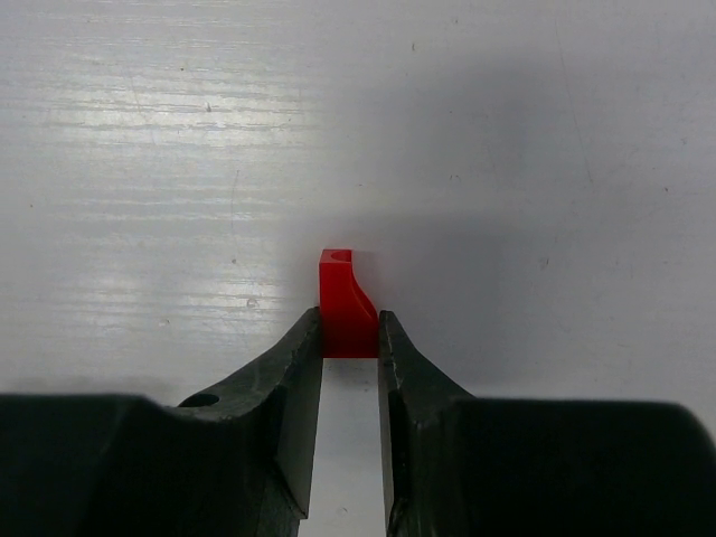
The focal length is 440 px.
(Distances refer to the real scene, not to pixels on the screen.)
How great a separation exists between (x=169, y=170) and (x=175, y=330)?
5.3 cm

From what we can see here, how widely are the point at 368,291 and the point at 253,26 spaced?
86 millimetres

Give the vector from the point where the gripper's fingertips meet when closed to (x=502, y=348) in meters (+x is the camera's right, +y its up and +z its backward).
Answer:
(0.054, -0.011, -0.006)

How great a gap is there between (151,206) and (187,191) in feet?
0.040

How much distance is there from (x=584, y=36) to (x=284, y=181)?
0.322ft

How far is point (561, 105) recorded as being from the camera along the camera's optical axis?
13.2 cm

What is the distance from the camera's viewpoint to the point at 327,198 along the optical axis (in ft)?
0.450

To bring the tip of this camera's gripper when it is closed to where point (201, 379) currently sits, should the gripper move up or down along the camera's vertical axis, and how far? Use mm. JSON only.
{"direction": "down", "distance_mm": 21}

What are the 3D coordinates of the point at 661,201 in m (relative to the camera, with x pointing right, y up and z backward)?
(0.097, 0.021, -0.143)

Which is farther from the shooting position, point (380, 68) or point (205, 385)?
point (205, 385)

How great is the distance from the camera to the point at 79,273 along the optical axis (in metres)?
0.140

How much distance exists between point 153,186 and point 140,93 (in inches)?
1.05

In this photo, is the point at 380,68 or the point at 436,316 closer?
the point at 380,68

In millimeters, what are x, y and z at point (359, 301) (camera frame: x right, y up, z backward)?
(-2, -11, -138)

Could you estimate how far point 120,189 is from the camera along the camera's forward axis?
13.3 cm

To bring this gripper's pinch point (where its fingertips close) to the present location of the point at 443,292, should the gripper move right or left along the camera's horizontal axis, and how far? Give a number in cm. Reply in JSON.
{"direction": "right", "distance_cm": 3.1}

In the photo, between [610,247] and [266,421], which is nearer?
[266,421]

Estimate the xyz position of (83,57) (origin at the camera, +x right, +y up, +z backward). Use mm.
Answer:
(-80, 59, -122)

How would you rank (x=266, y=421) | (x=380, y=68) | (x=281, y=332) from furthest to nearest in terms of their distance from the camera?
(x=281, y=332)
(x=380, y=68)
(x=266, y=421)

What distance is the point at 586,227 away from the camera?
5.67 inches

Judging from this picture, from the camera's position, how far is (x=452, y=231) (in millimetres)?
142

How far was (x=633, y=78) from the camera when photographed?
0.131m

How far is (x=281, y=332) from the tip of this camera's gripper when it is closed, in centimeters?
2.4

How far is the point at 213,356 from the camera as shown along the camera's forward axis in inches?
5.94

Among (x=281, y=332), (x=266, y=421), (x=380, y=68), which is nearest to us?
(x=266, y=421)

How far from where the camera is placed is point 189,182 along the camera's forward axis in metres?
0.133

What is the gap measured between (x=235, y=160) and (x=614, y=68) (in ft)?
0.384
